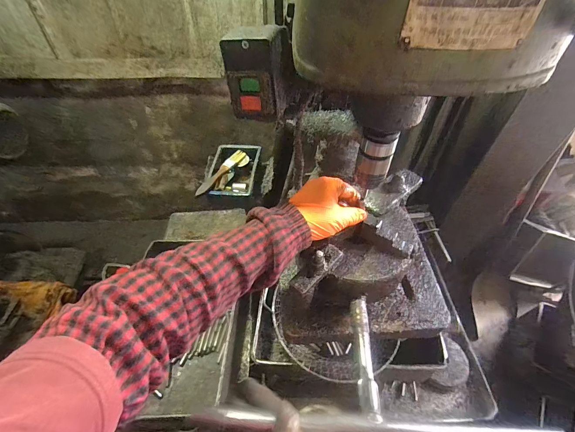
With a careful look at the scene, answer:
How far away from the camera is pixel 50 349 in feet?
0.739

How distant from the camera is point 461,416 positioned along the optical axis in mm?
865

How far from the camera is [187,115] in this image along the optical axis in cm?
134.9

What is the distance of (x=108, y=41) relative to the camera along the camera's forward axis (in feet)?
3.490

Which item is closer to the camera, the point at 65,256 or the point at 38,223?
the point at 65,256

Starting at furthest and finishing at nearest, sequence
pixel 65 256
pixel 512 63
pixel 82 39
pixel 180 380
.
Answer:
pixel 65 256, pixel 82 39, pixel 180 380, pixel 512 63

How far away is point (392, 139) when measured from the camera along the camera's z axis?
367 millimetres

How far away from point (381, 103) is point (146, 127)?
4.435 ft

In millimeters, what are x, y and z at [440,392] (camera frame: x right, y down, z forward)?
(443, 510, 890)

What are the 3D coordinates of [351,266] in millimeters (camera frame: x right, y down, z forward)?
(97, 76, 462)

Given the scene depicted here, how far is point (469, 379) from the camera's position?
92.3 centimetres

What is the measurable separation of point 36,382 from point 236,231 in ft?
0.712

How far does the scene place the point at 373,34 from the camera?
209 mm

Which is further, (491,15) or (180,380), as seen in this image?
(180,380)

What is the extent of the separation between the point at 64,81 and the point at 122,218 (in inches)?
33.65

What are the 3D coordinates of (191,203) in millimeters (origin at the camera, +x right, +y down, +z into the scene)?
(-572, -77, 1836)

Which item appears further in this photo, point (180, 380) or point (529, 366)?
point (529, 366)

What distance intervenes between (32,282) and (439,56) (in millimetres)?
1343

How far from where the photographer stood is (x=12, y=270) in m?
1.032

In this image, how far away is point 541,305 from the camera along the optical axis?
1.399 metres

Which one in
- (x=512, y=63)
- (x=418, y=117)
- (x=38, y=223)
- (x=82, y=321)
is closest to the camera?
(x=512, y=63)

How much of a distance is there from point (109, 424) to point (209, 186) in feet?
1.426

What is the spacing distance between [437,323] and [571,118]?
81.0 cm
